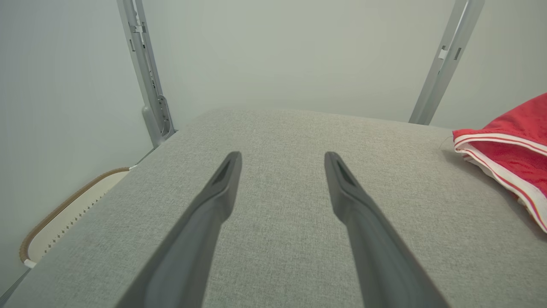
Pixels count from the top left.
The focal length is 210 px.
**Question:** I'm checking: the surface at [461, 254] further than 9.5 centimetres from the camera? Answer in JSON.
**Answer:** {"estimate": true}

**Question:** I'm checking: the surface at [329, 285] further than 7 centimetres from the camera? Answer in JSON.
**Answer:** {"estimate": true}

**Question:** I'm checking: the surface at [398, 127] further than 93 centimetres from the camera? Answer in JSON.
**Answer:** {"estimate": false}

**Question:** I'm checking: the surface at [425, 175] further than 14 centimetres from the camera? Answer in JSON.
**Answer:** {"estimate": true}

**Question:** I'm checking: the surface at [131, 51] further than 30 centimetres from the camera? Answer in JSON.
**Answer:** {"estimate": true}

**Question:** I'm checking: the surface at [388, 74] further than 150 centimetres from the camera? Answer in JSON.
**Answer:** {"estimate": false}

